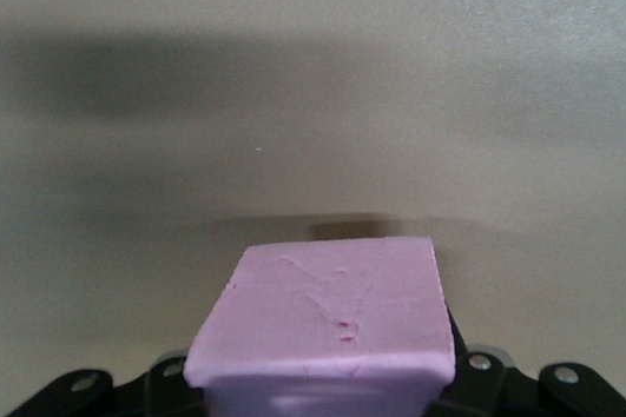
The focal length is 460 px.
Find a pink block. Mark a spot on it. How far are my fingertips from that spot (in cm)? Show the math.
Where the fingertips would meet: pixel (341, 315), depth ≈ 16.4 cm
Pink block: pixel (325, 335), depth ≈ 10.7 cm
Forward = object depth - fingertip depth = 10.7 - 16.4 = -5.7 cm
Right of the fingertips ≈ 0.0 cm
Down from the fingertips ≈ -1.6 cm
Straight-line distance = sqrt(forward^2 + right^2 + down^2) = sqrt((-5.7)^2 + 0.0^2 + (-1.6)^2) = 5.9 cm
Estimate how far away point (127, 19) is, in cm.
16.9
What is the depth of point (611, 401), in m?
0.095
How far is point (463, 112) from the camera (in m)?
0.172
